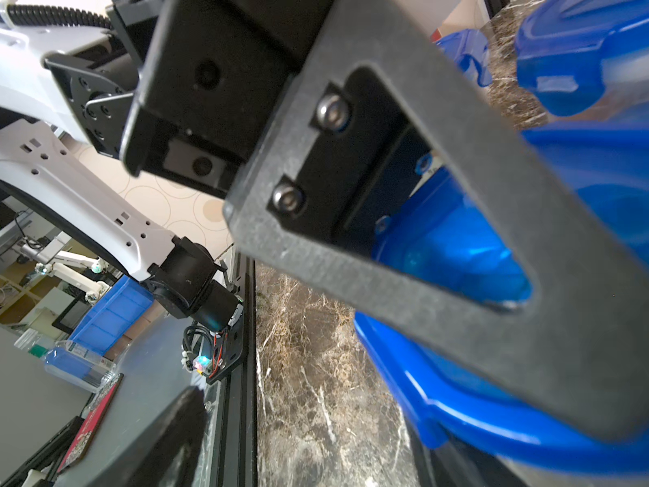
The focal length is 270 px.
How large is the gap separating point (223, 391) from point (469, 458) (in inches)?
13.73

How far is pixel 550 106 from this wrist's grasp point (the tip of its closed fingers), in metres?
0.153

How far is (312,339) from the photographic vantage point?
1.012 feet

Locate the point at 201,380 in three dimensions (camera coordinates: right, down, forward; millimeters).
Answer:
(-180, 186, 385)

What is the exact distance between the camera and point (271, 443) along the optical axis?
25.4cm

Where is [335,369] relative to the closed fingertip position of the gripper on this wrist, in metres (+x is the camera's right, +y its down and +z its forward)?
(0.016, 0.063, 0.169)

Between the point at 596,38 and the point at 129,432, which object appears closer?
the point at 596,38

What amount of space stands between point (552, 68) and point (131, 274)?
42.0 centimetres

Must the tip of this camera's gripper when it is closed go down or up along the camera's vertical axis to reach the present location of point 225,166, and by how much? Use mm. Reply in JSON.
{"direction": "up", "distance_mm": 72}

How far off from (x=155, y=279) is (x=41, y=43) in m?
0.245

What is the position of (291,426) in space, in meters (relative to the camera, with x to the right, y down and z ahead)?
(-0.032, 0.159, 0.253)

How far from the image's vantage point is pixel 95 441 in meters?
0.477

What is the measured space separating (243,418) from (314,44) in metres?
0.334

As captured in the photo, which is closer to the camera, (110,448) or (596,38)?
(596,38)

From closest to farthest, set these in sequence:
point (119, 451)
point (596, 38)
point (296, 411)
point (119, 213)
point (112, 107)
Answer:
1. point (596, 38)
2. point (112, 107)
3. point (296, 411)
4. point (119, 213)
5. point (119, 451)

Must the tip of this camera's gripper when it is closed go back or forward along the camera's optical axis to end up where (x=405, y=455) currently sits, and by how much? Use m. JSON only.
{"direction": "forward", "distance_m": 0.091}

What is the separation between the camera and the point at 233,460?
265 mm

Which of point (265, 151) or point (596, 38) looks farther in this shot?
point (596, 38)

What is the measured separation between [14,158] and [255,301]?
12.79 inches

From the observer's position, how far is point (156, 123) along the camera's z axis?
64mm

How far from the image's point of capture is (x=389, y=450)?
7.63 inches

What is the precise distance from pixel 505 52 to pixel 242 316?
0.569 metres

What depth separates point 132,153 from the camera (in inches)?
2.54

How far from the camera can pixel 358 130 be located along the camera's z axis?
6.4cm

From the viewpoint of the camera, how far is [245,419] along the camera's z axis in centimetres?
29.4

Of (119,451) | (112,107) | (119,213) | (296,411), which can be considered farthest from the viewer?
(119,451)

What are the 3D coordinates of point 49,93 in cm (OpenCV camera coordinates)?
(-16.5, -8.4, 15.0)
